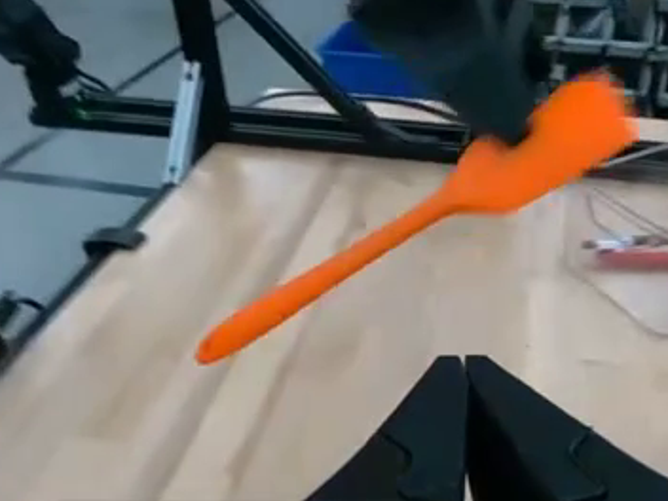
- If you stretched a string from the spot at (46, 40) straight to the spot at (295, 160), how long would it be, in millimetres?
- I'd say 369 millimetres.
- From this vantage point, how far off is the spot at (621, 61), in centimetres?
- 225.2 centimetres from the camera.
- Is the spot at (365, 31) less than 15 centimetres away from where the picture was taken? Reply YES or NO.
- NO
